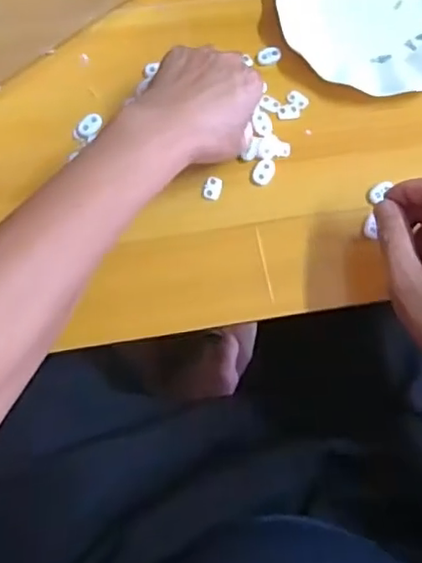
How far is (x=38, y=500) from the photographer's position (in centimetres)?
53.1

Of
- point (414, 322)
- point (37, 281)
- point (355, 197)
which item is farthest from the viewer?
point (355, 197)

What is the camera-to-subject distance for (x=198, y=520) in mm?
518

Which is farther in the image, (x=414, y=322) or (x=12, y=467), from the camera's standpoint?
(x=12, y=467)

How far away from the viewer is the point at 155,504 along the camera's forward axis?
0.53 m

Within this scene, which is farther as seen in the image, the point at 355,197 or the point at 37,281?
the point at 355,197

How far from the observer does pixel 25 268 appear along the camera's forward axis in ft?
1.16

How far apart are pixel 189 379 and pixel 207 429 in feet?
0.96

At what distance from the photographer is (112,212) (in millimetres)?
387

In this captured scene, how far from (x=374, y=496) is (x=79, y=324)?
26.5 centimetres

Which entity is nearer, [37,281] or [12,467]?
[37,281]

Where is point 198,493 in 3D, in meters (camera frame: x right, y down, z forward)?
(-0.007, 0.156, 0.535)

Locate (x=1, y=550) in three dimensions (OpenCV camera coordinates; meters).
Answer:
(-0.151, 0.186, 0.520)

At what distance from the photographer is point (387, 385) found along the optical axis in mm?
540

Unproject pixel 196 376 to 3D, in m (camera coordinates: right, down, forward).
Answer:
(-0.017, 0.115, 0.865)

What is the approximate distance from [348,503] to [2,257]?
337mm

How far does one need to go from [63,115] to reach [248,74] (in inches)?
6.75

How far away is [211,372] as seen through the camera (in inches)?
34.12

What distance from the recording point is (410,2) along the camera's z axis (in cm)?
52.7

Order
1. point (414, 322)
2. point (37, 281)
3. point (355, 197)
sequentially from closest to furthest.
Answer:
1. point (37, 281)
2. point (414, 322)
3. point (355, 197)

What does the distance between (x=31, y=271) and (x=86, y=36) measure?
282 mm

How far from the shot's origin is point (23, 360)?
362 millimetres

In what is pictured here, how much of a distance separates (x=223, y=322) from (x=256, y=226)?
7.9 centimetres
